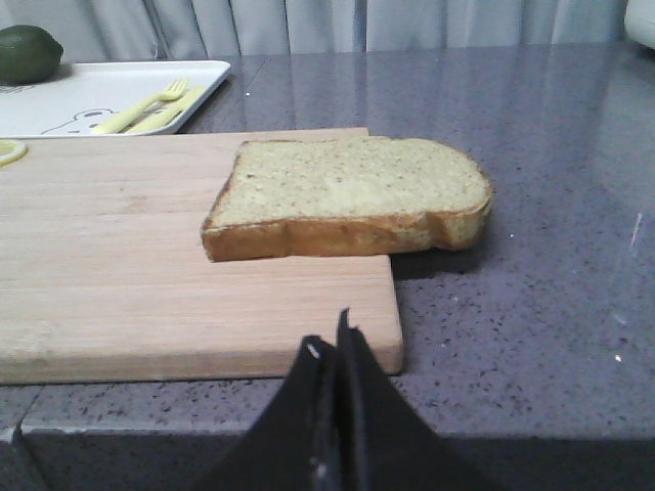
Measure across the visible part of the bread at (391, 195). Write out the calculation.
Actual size ≈ 14.1 cm
Edge pixels: (215, 202), (492, 191)
Size in pixels = sqrt((492 - 215)^2 + (202 - 191)^2) = 277 px
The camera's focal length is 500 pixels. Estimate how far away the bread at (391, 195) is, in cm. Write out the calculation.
Depth = focal length * actual size / size in pixels = 500 * 14.1 / 277 = 25.5 cm
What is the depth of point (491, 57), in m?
0.657
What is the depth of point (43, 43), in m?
0.596
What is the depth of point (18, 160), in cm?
36.5
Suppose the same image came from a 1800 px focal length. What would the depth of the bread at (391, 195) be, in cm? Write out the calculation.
Depth = focal length * actual size / size in pixels = 1800 * 14.1 / 277 = 91.6 cm
